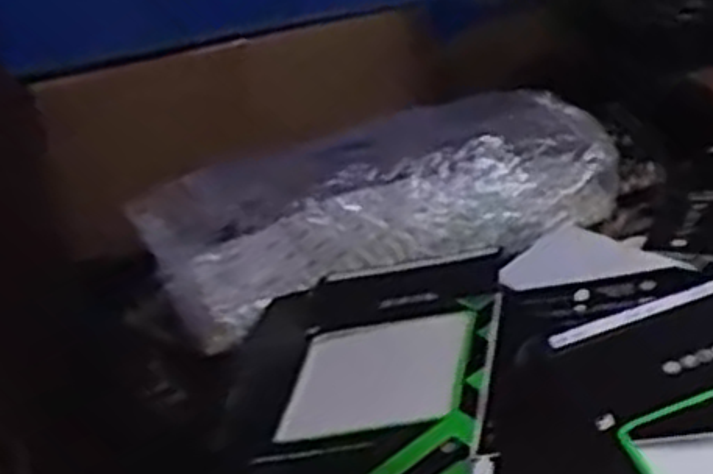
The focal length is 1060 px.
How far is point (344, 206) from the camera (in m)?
0.832
